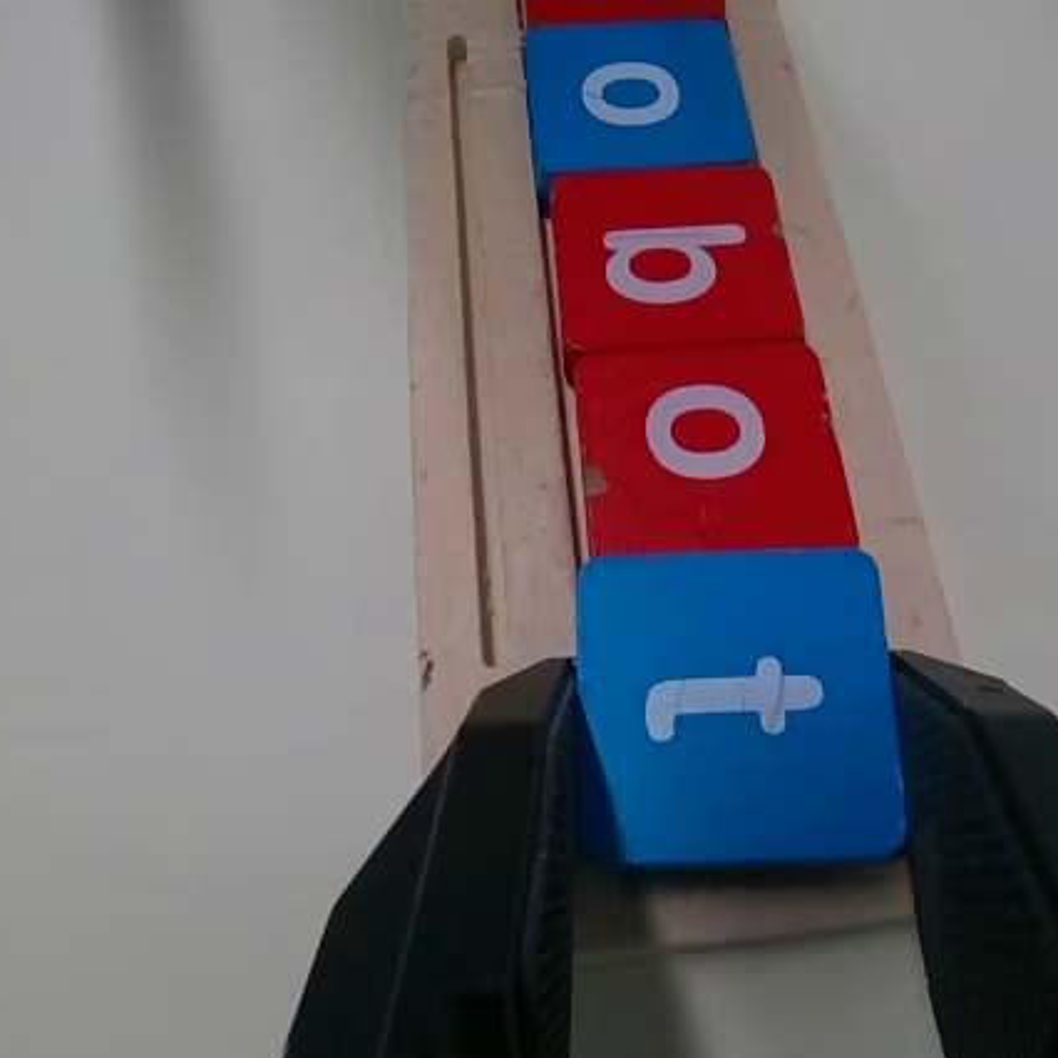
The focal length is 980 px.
If the robot picked up the blue tile at pixel (x=637, y=93) and carried it to the block at pixel (x=736, y=684), would that object end up farther from the camera or closer to it than where it started? Closer.
Would a finger opening of 50 millimetres be wide enough for the block at pixel (x=736, y=684)? Yes.
To drag the block at pixel (x=736, y=684) across to the red tile at pixel (x=709, y=448), does it go up or down in the image? Up.
Using the blue tile at pixel (x=637, y=93) as the anchor, which vertical direction in the image is the block at pixel (x=736, y=684)? Answer up or down. Down.
